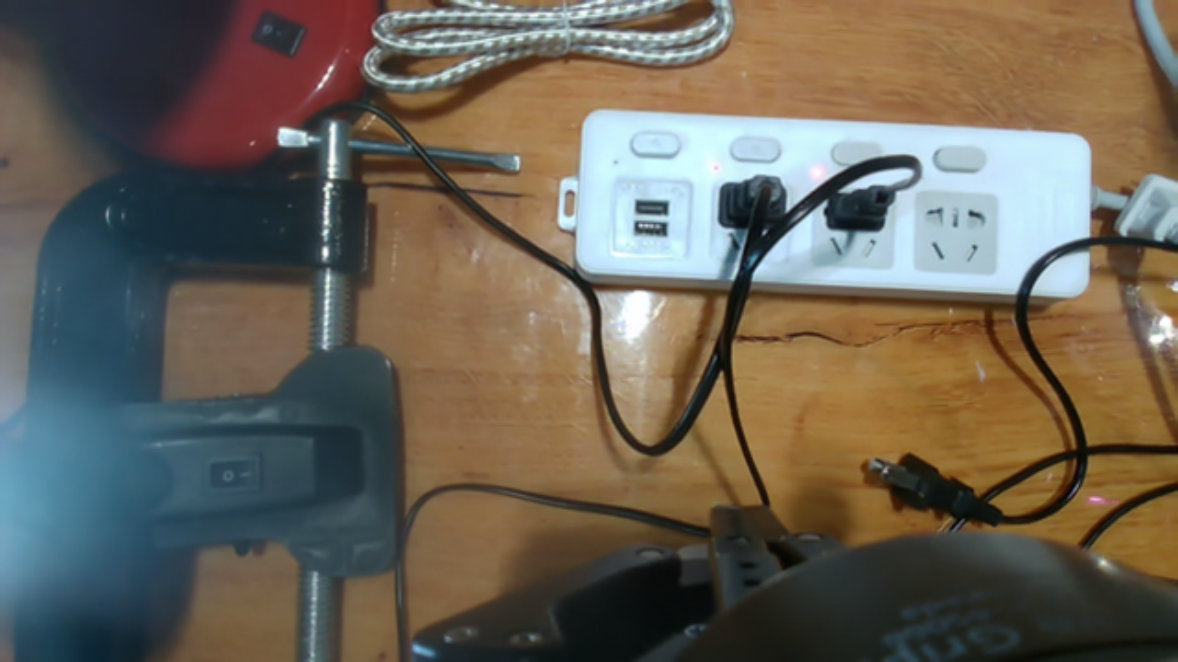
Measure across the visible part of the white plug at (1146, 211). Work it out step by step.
Actual size ≈ 2.6 cm
Opposite edges: (1146, 177), (1146, 238)
Apparent size = 238 − 177 = 61 px
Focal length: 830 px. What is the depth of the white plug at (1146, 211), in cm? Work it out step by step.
Distance = focal length × actual size ÷ apparent size = 830 × 2.6 ÷ 61 = 35.4 cm
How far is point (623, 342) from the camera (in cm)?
37.3
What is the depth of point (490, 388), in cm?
37.1
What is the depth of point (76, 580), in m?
0.322
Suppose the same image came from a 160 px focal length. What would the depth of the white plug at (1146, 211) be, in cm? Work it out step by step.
Distance = focal length × actual size ÷ apparent size = 160 × 2.6 ÷ 61 = 6.8 cm
